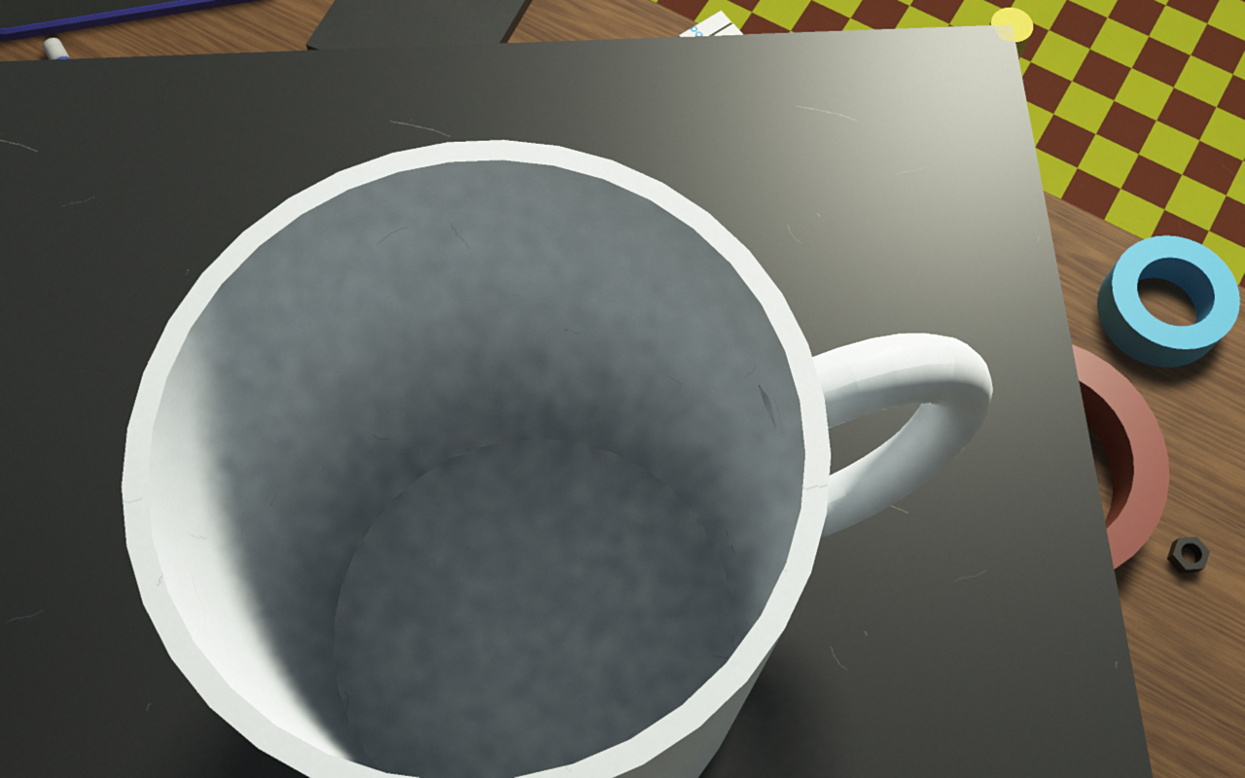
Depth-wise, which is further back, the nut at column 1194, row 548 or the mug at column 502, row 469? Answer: The nut.
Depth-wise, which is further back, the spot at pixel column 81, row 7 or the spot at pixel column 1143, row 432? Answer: The spot at pixel column 81, row 7.
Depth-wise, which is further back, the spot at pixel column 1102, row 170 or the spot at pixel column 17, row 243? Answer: The spot at pixel column 1102, row 170.
